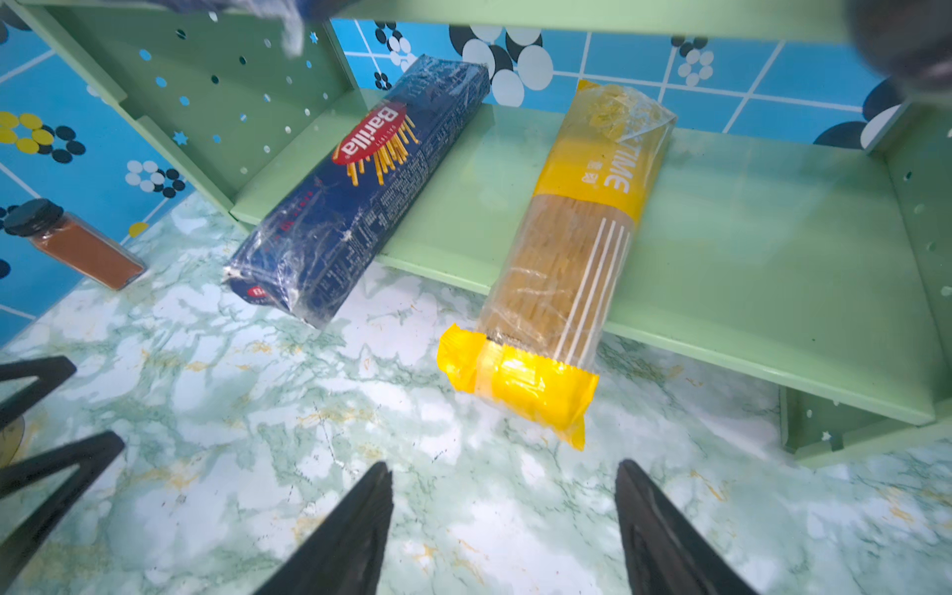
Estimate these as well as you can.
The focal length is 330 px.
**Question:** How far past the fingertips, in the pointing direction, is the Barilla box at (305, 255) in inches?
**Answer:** 4.8 inches

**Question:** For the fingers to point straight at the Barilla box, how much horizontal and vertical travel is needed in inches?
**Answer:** left by 4.5 inches, up by 0.6 inches

